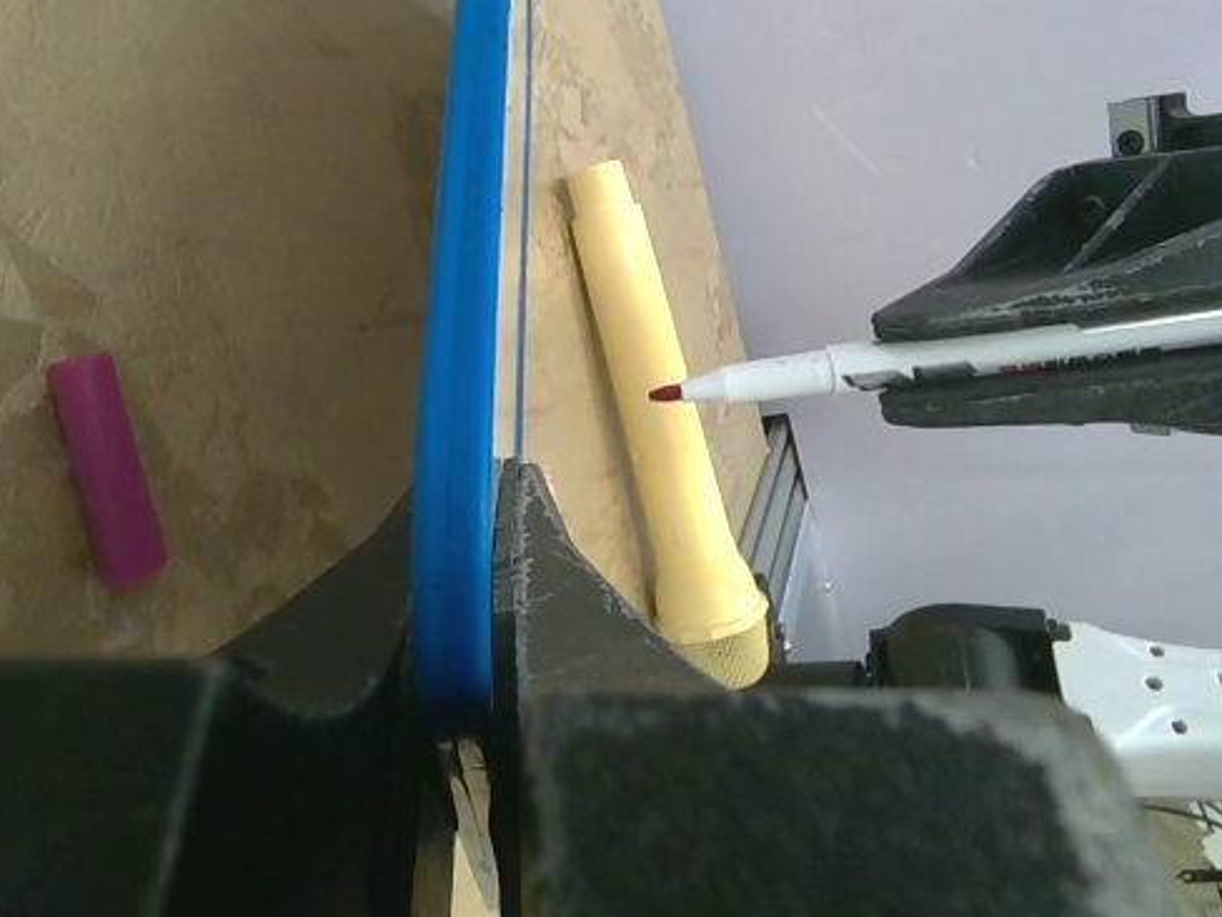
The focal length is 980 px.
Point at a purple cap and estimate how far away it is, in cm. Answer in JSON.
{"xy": [118, 514], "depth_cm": 17.4}
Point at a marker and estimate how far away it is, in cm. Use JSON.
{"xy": [865, 364], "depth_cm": 18.7}
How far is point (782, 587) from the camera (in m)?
0.640
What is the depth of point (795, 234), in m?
0.696
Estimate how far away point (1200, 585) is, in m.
0.686
